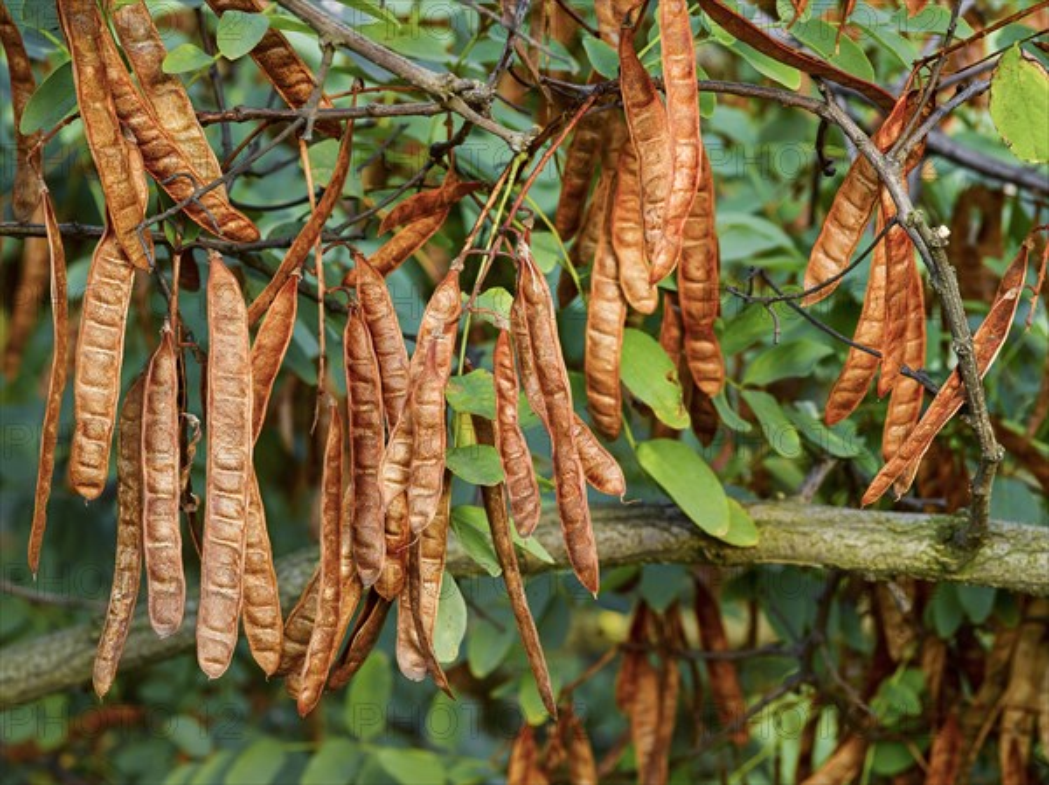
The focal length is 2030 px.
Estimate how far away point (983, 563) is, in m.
0.602
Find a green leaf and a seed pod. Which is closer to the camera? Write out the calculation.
Green leaf: at (653, 378), depth ~ 57.6 cm
Seed pod: at (224, 469), depth ~ 46.4 cm
Depths: 46.4 < 57.6
Closer to the camera: seed pod
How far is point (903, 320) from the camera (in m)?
0.514
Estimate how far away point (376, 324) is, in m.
0.481
